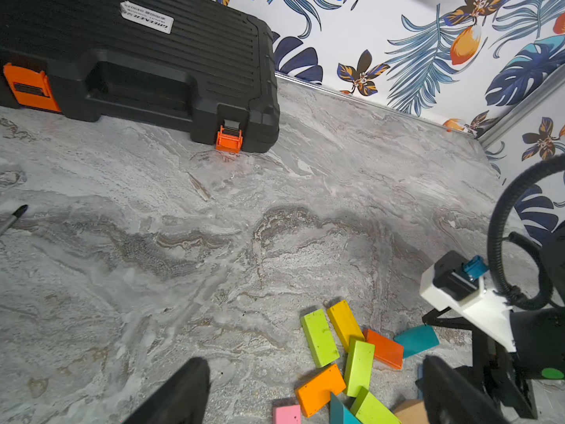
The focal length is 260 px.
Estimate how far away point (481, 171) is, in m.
0.759
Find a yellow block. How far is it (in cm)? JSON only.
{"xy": [339, 313], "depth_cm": 36.8}
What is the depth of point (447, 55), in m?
0.646
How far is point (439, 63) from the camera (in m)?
0.658
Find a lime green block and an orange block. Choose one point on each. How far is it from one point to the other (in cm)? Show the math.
Lime green block: pixel (324, 349), depth ≈ 33.9 cm
Orange block: pixel (313, 393), depth ≈ 30.8 cm
Gap across the image ≈ 3.7 cm
Depth gap = 33.9 − 30.8 = 3.1 cm
Total distance = √(gap across the image² + depth gap²) = √(3.7² + 3.1²) = 4.8 cm
